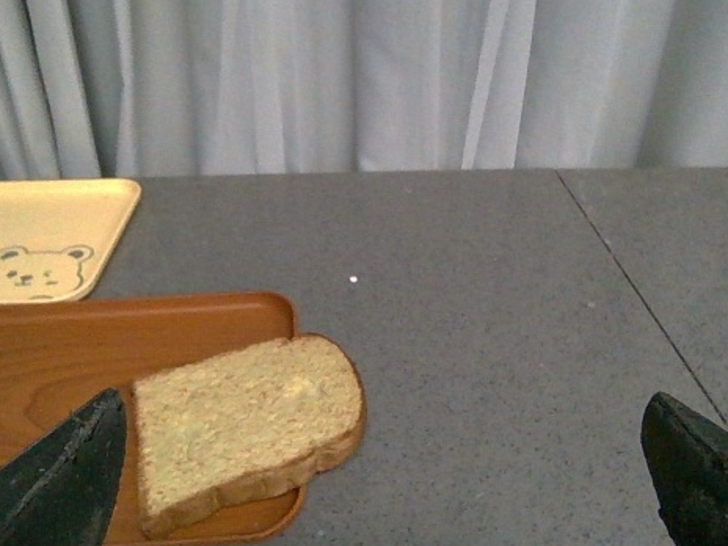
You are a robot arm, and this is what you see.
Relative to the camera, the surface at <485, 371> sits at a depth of 45.7 cm.
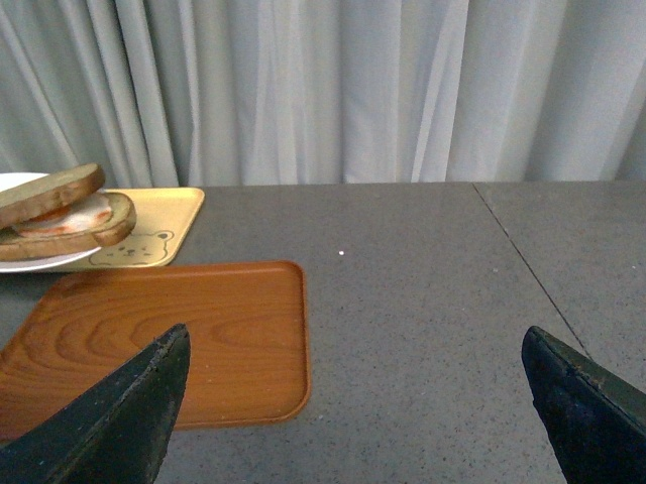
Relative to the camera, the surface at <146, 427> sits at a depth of 7.9 cm.
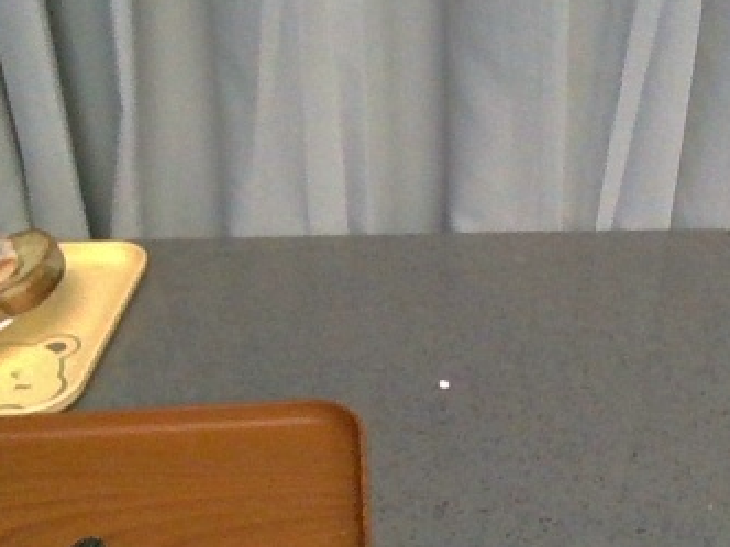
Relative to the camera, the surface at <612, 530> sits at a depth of 42.2 cm.
